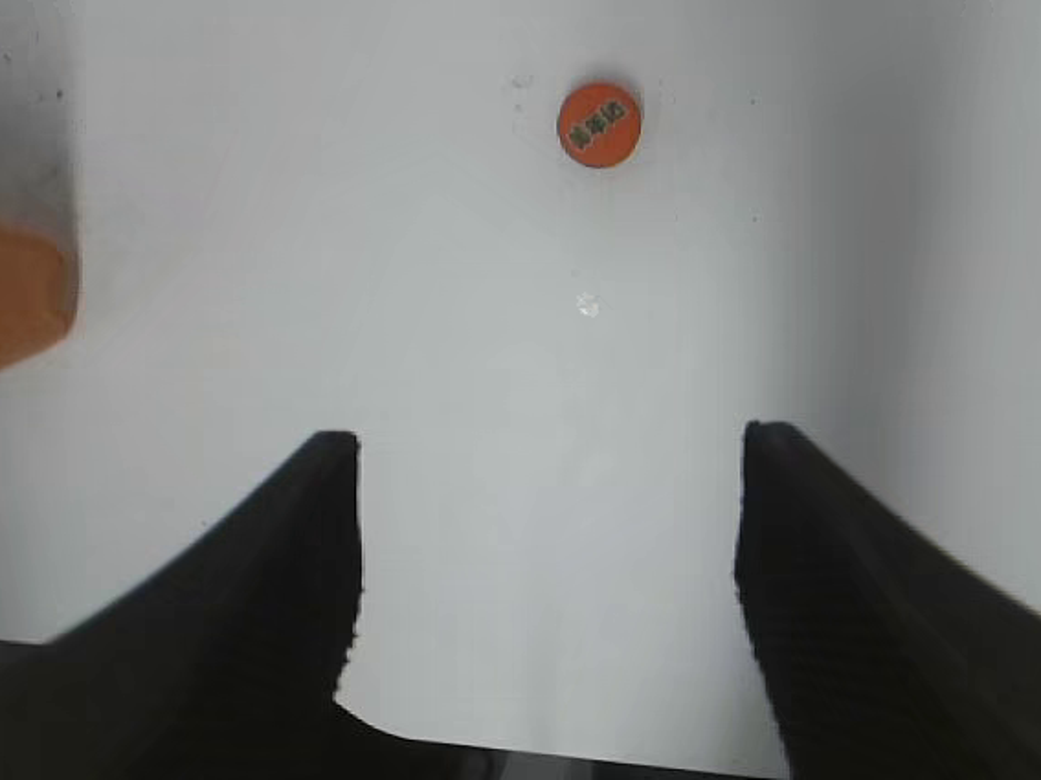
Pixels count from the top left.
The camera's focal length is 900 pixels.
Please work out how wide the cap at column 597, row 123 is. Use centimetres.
2.8

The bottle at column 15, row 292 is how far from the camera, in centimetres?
33.0

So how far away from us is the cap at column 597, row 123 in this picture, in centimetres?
29.9

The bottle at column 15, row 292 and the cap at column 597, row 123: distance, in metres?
0.220

